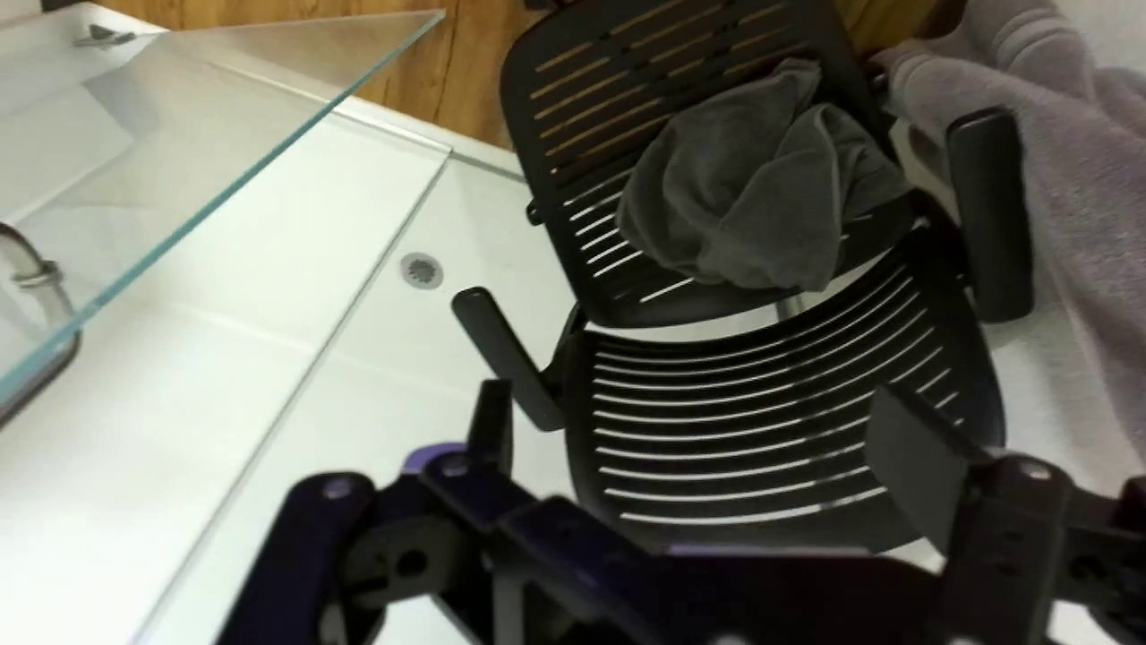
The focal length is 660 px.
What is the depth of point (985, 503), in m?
0.101
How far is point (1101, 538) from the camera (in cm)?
11.1
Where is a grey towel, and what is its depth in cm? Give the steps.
Pixel: (762, 168)
Edges: (678, 114), (838, 250)
Span in pixels = sqrt((838 - 678)**2 + (250 - 114)**2) = 210 px
Physical span ~ 27.8 cm
Distance from the camera = focal length * physical span / span in pixels = 660 * 27.8 / 210 = 87.4 cm
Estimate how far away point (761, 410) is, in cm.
83.0
